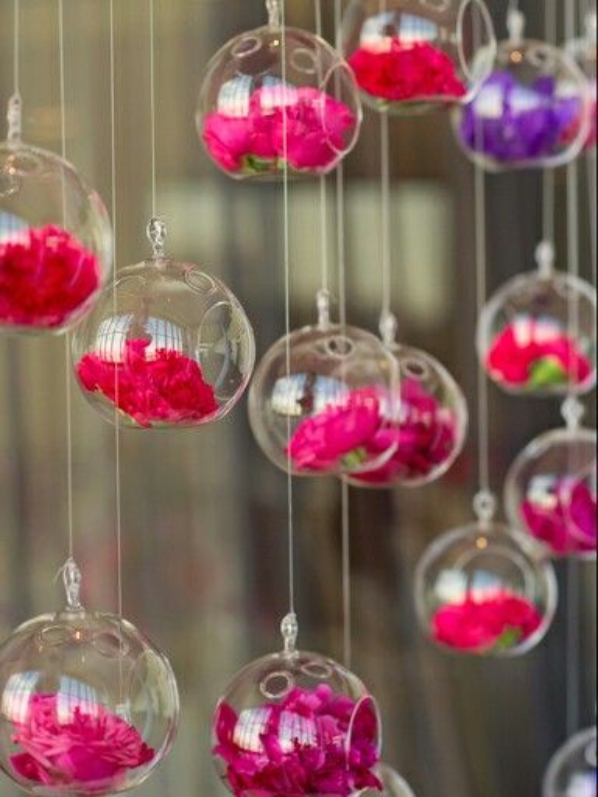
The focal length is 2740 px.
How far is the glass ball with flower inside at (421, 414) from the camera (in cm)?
147.6
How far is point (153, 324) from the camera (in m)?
1.276
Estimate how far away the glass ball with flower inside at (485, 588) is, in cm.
151.3
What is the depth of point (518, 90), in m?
1.493
